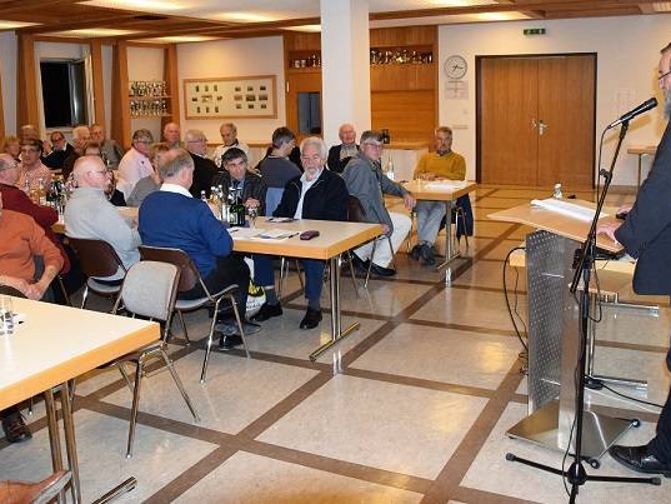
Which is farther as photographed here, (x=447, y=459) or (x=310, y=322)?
(x=310, y=322)

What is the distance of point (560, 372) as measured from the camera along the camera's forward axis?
3593 millimetres

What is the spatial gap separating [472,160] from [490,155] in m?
0.32

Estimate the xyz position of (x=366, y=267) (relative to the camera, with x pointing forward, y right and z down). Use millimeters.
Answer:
(6695, 277, 133)

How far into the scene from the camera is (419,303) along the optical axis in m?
5.73

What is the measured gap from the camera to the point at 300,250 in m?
4.34

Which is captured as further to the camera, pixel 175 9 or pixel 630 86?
pixel 630 86

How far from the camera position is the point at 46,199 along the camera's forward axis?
638 centimetres

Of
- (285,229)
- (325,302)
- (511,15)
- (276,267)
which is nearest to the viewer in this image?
(285,229)

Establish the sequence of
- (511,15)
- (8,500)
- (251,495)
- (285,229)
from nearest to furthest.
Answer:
(8,500)
(251,495)
(285,229)
(511,15)

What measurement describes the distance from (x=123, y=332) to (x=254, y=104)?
12413 millimetres

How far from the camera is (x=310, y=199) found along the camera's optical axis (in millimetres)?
5430

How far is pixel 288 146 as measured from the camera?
650cm

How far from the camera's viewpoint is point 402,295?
5945mm

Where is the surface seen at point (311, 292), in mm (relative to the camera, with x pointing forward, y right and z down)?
(5265, -165, 278)

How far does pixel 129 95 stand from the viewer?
14210 millimetres

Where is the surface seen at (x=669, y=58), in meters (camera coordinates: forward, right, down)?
(2.71, 1.20, -0.70)

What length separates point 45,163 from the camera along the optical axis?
9463mm

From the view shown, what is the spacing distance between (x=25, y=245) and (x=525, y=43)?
9.95 metres

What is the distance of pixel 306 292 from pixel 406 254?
2.34 m

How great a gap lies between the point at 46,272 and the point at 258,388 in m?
1.31

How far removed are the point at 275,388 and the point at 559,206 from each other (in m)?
1.82

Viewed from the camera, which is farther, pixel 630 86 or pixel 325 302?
pixel 630 86
